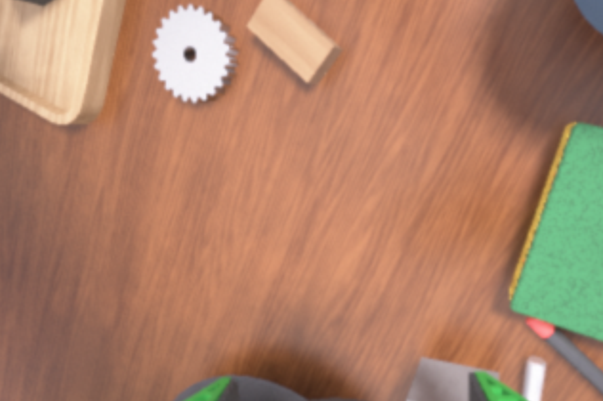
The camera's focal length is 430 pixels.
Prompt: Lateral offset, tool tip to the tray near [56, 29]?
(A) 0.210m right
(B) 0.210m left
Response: B

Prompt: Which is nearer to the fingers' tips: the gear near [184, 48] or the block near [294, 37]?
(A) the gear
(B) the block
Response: B

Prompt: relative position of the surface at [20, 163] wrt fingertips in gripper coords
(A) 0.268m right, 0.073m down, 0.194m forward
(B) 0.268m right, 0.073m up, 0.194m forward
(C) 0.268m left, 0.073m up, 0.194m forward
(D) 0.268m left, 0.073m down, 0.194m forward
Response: C

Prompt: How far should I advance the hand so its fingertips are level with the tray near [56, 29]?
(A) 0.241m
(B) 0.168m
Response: B

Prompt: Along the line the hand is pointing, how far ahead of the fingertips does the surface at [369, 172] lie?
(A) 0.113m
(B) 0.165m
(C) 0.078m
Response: A

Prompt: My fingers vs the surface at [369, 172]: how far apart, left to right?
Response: 0.004m right

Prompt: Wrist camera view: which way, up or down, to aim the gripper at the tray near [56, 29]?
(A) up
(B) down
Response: A

